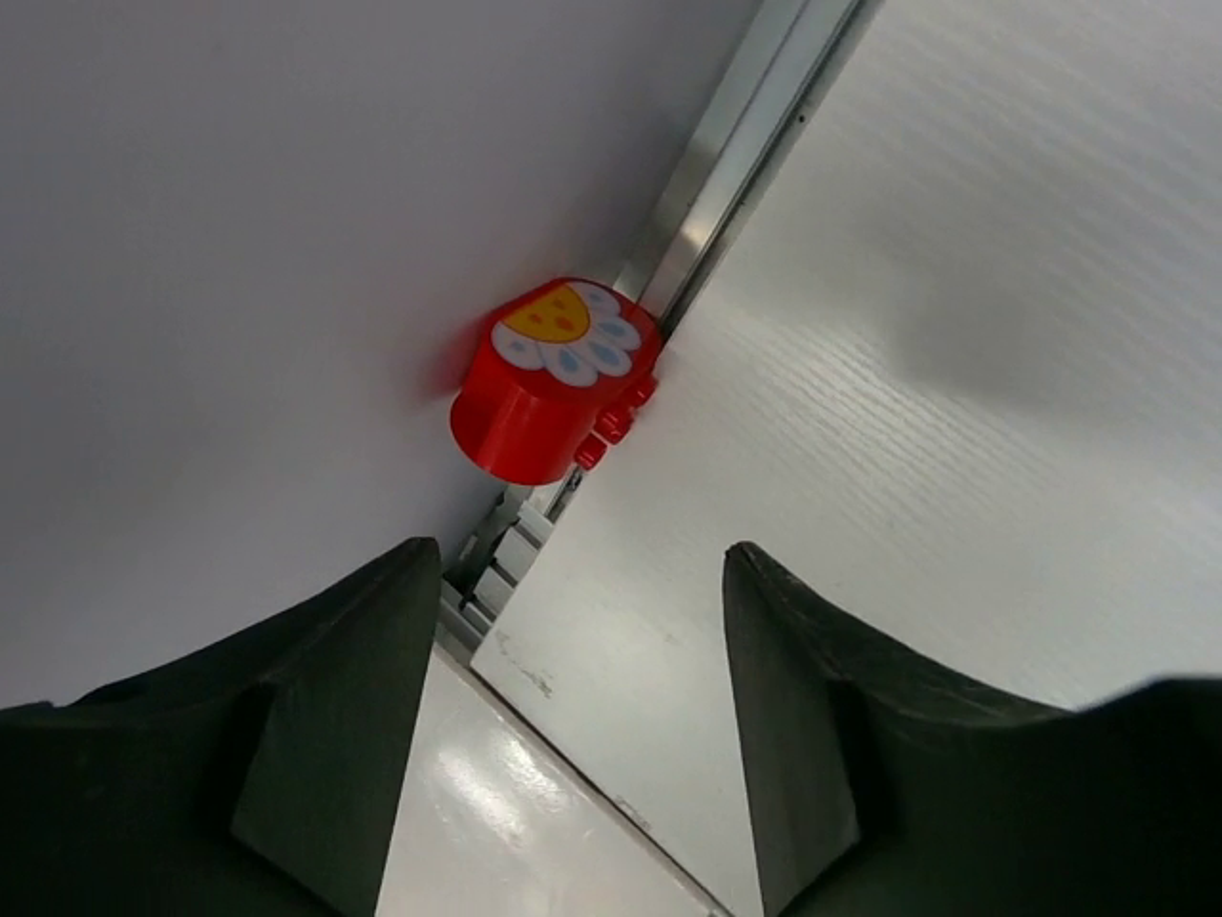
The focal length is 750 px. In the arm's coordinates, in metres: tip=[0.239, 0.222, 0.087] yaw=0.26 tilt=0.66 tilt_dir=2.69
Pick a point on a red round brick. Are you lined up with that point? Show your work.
Red round brick: pixel (554, 383)
Spot straight below the gripper: (723, 423)
Offset right in the image ≈ -0.032 m
Offset up in the image ≈ 0.018 m
Image right, in the arm's axes = (cos(yaw), sin(yaw)) = (cos(0.26), sin(0.26)) = (0.966, 0.257)
Image up, in the arm's axes = (-sin(yaw), cos(yaw)) = (-0.257, 0.966)
Move = offset right × image right + offset up × image up = -0.032 × (0.966, 0.257) + 0.018 × (-0.257, 0.966) = (-0.036, 0.009) m
Target = tip + move = (0.239, 0.222) + (-0.036, 0.009) = (0.203, 0.231) m
Distance to move = √((-0.036)² + 0.009²) = 0.037 m
Lined up (within 0.02 m)? 0.037 ≥ 0.02, so no
